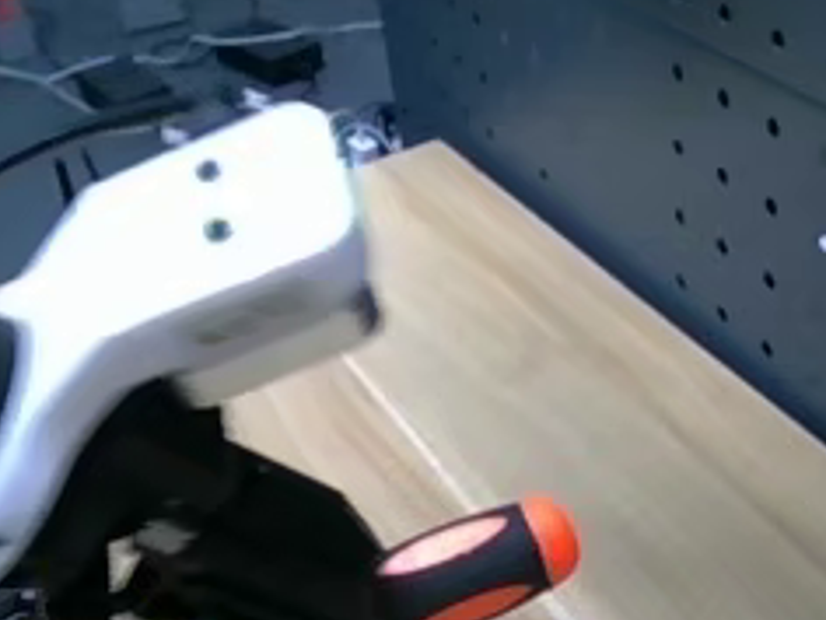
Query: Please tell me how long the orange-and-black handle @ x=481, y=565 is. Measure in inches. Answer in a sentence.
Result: The longest side of the orange-and-black handle @ x=481, y=565 is approximately 1.9 in.
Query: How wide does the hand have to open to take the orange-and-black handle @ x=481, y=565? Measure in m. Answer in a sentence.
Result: From the image, the width of the orange-and-black handle @ x=481, y=565 is estimated at 0.025 m.
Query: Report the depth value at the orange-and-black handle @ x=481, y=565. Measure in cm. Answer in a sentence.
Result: The camera sees the orange-and-black handle @ x=481, y=565 at a depth of 33.5 cm.
